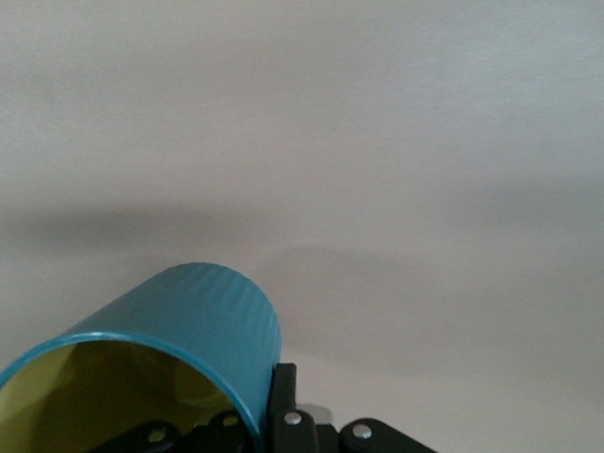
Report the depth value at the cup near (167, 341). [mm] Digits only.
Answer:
114
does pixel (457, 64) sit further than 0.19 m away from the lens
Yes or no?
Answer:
yes
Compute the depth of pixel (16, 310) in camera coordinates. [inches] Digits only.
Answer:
11.6
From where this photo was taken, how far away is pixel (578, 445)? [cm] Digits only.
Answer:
30.5
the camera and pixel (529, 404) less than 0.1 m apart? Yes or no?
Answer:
no
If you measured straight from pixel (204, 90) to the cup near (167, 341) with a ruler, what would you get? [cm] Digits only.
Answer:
19.5
